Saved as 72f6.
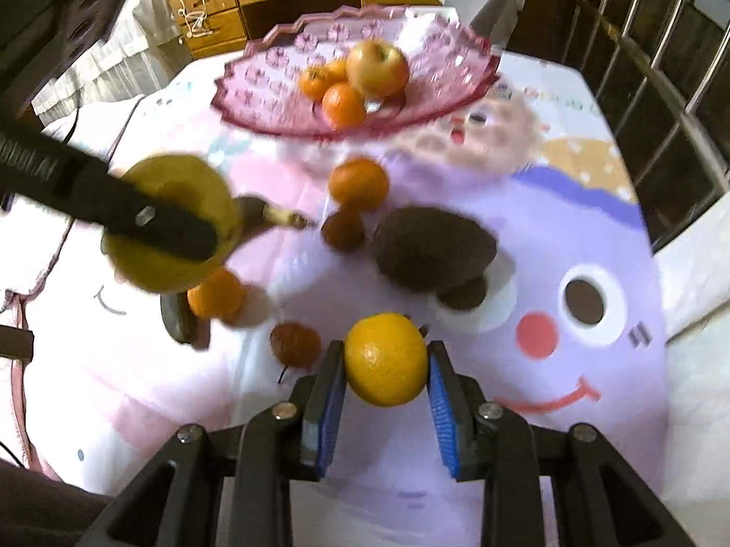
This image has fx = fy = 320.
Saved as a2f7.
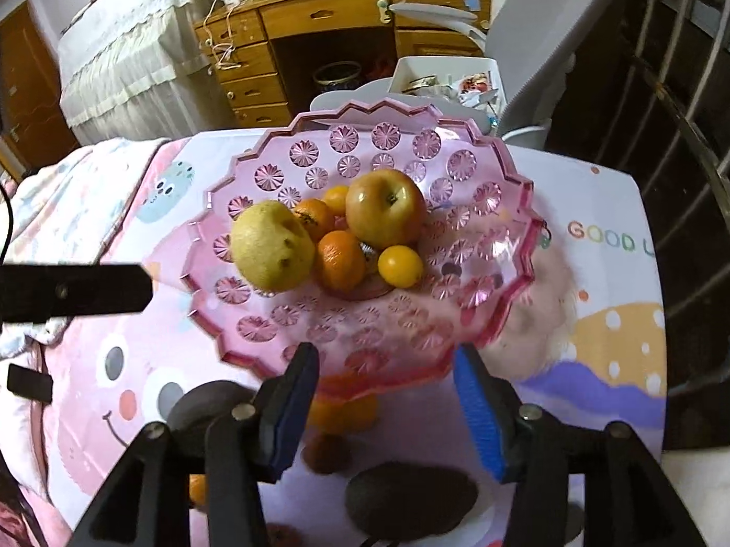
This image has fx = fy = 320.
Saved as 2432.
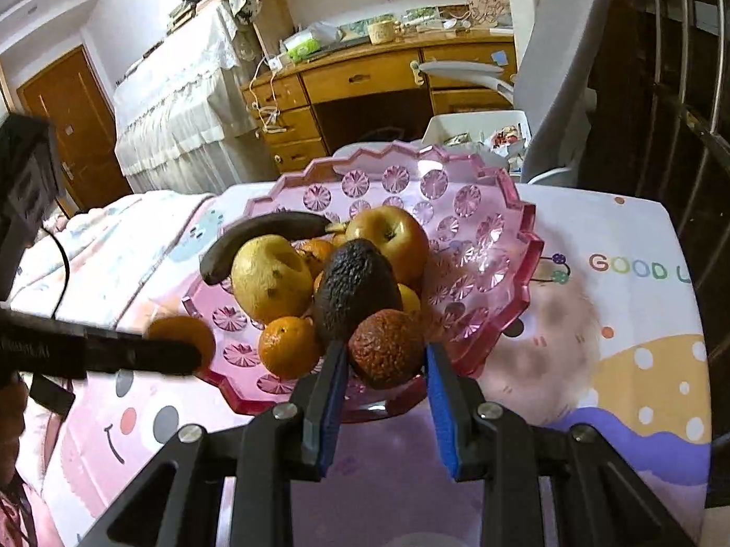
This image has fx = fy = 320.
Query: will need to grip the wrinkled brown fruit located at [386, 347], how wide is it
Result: I'd put it at 3.0cm.
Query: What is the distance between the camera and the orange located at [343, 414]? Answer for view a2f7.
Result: Depth: 18.2cm.
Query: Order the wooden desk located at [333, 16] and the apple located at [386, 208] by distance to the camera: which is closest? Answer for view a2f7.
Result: the apple
